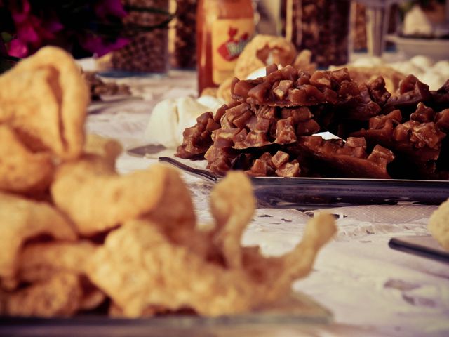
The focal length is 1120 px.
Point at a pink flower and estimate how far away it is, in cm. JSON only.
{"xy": [102, 45], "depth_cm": 103.6}
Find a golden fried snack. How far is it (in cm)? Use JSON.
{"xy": [193, 271], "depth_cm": 53.1}
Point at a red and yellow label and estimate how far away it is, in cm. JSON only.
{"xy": [229, 45], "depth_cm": 106.2}
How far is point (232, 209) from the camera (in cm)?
54.6
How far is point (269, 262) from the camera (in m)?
0.550
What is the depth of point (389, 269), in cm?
61.8
